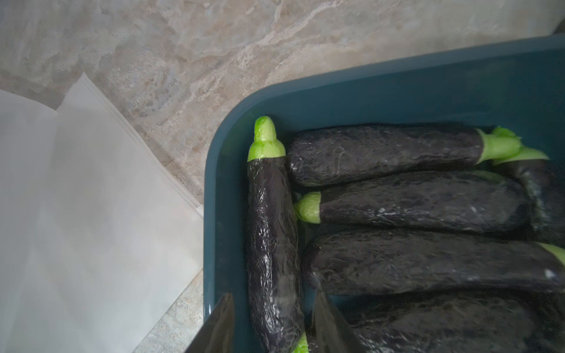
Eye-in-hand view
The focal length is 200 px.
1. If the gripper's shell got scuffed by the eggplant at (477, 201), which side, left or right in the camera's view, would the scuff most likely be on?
right
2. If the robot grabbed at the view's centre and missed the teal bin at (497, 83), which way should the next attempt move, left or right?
right
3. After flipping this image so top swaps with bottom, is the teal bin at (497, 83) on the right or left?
right
